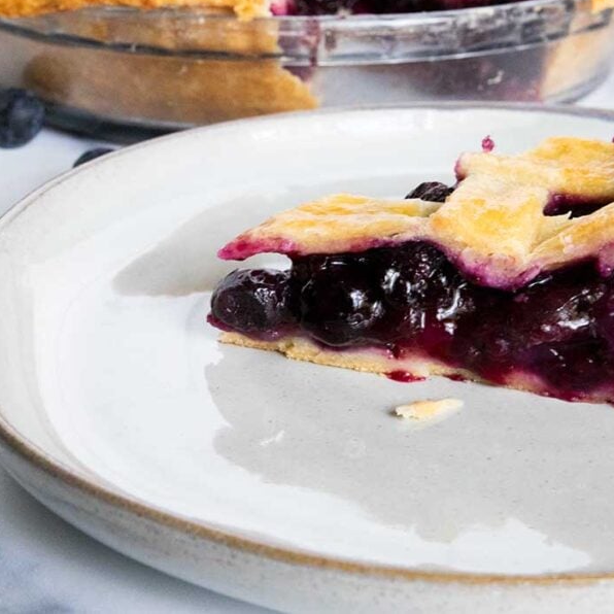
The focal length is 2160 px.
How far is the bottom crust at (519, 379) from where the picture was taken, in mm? 366
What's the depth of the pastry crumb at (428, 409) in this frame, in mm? 352
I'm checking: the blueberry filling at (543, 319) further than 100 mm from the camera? Yes
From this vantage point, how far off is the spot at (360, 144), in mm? 437
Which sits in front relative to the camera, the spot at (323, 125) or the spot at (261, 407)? spot at (261, 407)
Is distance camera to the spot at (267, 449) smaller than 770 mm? Yes
